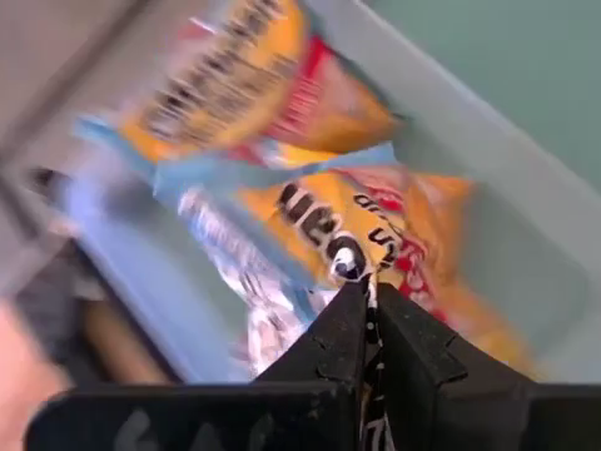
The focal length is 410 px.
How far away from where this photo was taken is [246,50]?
0.674ft

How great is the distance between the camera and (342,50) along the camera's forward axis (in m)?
0.268

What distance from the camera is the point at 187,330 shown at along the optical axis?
0.277m

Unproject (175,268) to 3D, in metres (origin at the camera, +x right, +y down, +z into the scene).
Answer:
(-0.084, 0.030, 0.284)

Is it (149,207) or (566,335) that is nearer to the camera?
(566,335)

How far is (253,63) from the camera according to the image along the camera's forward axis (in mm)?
208

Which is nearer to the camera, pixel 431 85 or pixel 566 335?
pixel 566 335

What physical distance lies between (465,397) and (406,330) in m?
0.028

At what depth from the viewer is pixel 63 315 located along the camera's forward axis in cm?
30.1

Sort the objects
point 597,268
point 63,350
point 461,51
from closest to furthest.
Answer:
1. point 597,268
2. point 461,51
3. point 63,350

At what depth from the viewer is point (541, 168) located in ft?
0.733

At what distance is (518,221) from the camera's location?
0.733 ft

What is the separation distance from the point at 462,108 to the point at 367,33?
8.1 centimetres

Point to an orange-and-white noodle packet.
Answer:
(391, 232)

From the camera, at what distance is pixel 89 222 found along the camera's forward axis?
0.306 metres

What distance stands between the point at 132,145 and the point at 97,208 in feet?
0.365

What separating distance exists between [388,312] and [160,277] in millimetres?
233

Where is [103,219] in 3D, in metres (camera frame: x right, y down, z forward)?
(-0.141, -0.004, 0.303)
